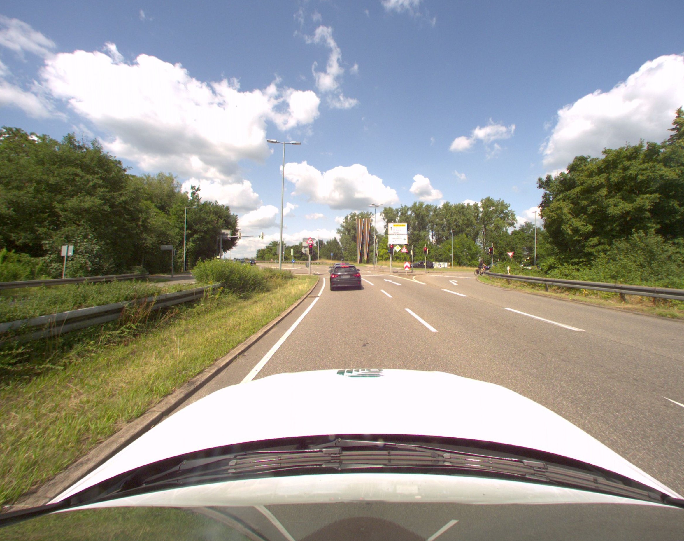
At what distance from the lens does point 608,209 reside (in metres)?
18.9

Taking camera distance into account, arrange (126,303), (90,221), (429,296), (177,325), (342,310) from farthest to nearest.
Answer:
1. (90,221)
2. (429,296)
3. (342,310)
4. (177,325)
5. (126,303)

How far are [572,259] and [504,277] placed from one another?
9.72 metres

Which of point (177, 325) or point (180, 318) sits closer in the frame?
point (177, 325)

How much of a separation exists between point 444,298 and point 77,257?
22601 mm

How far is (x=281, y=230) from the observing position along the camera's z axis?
20532mm

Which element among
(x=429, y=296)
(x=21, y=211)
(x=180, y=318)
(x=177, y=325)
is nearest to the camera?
(x=177, y=325)

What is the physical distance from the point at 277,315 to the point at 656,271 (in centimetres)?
1984

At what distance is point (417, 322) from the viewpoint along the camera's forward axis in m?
6.92

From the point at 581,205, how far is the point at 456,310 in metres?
23.2

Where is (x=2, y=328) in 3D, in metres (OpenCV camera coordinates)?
(-3.88, 0.65, 3.47)

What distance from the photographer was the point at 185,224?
40.0m

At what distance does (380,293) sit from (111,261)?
2031 cm

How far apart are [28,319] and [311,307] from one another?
22.2ft

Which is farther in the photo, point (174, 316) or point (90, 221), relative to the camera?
point (90, 221)

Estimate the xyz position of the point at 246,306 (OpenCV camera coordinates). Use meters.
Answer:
(-2.94, 1.10, 8.95)

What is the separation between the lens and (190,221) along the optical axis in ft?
133

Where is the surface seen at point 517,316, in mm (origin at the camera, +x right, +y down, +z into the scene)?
(4845, 1241, 7567)

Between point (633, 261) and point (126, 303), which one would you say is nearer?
point (126, 303)

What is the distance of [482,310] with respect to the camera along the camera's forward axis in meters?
8.46

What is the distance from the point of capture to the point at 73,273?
1856 centimetres

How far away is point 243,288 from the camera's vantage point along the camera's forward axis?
11.0 meters

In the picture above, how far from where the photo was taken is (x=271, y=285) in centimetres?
1396
